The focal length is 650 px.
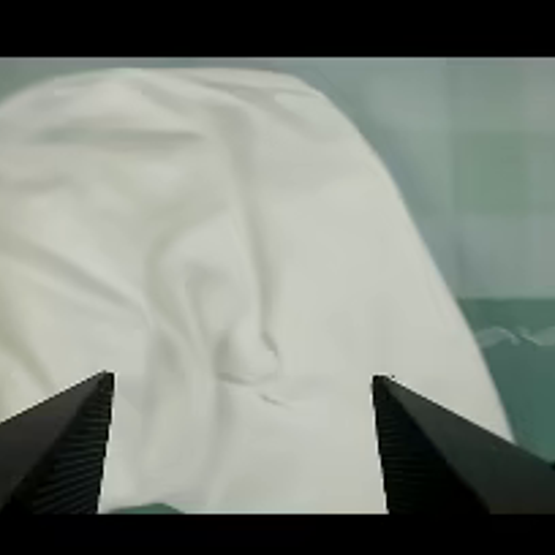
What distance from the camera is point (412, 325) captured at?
31.7cm

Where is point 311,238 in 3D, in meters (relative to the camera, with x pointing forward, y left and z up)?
(0.302, -0.016, 0.018)

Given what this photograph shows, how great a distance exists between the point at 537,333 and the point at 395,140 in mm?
123

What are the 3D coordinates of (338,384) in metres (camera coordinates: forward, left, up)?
(0.310, -0.029, -0.051)

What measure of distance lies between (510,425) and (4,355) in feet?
0.81

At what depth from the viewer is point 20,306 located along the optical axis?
266 millimetres

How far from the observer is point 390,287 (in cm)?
31.3

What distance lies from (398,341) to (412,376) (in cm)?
1.9

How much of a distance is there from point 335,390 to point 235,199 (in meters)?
0.10

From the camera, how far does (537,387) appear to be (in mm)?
340

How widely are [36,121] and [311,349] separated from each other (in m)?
0.16

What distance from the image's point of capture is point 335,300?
0.30 meters

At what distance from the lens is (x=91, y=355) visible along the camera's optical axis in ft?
0.88

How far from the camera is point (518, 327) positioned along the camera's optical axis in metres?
0.34

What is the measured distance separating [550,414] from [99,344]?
231 mm

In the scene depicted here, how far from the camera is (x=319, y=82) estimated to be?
30.9 cm

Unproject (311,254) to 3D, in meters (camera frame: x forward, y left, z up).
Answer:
(0.301, -0.016, 0.011)

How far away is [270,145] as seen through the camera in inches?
11.83
